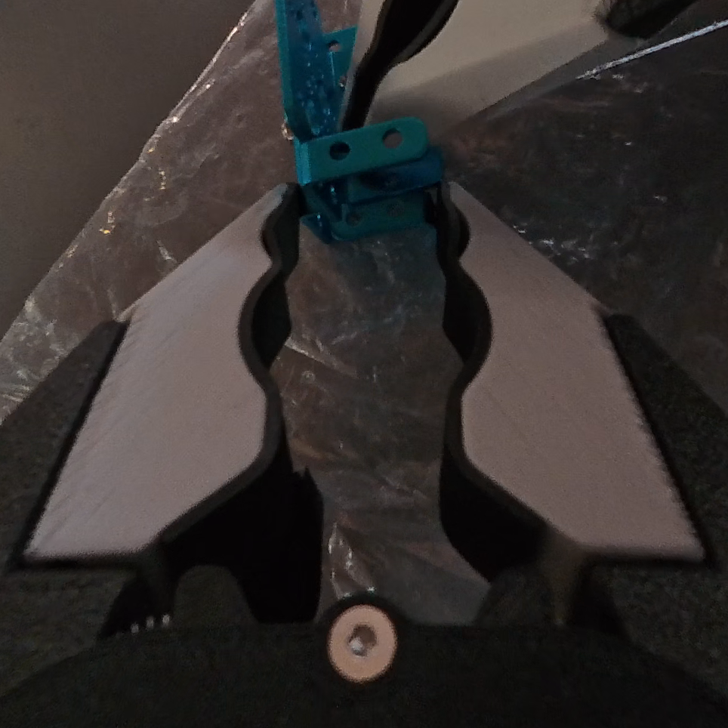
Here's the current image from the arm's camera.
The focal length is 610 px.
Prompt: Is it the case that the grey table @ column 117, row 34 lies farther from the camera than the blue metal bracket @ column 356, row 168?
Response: Yes.

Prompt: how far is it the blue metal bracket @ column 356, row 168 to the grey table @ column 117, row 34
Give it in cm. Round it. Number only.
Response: 15

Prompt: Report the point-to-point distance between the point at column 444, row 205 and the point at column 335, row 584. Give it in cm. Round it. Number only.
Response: 9

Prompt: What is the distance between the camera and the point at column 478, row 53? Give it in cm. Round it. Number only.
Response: 9

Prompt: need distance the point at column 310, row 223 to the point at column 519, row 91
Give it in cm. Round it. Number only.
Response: 7

